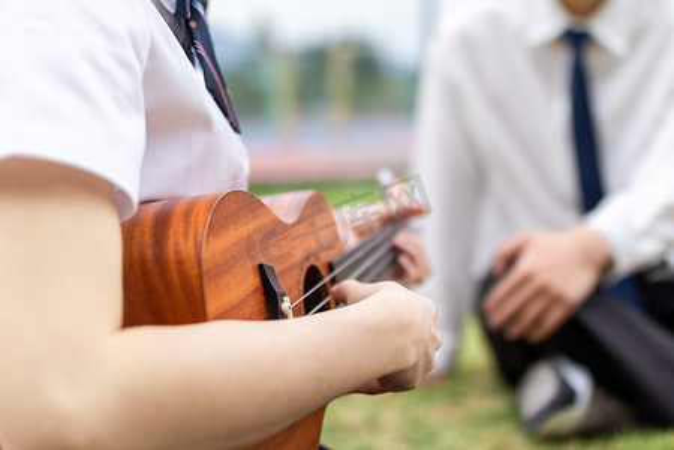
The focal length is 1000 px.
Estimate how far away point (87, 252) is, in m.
0.933
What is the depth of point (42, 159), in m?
0.923
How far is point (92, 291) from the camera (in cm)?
93.3
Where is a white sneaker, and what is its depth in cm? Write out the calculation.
Position in the image: (554, 398)
Edges: (533, 435), (572, 362)
Apparent size = sqrt((572 - 533)**2 + (435 - 362)**2) = 83 px
True size ~ 14.0 cm
Distance = focal length * true size / apparent size = 1000 * 14.0 / 83 = 168.7 cm
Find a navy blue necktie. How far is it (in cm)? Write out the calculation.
Position in the image: (589, 150)
Edges: (568, 33), (628, 303)
Apparent size = sqrt((628 - 568)**2 + (303 - 33)**2) = 277 px
True size ~ 51.6 cm
Distance = focal length * true size / apparent size = 1000 * 51.6 / 277 = 186.3 cm
